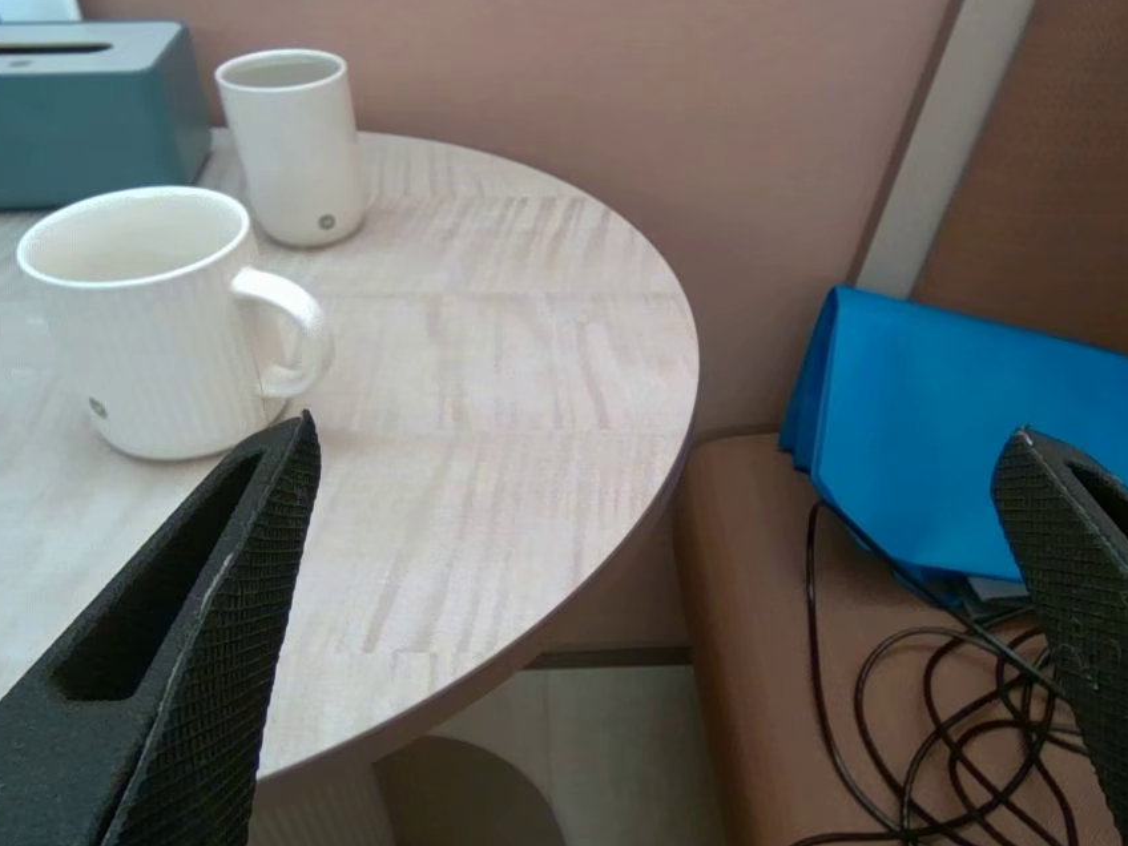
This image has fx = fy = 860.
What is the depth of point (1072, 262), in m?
0.74
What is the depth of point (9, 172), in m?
0.56
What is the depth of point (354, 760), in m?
0.29
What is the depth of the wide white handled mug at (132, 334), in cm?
36.7
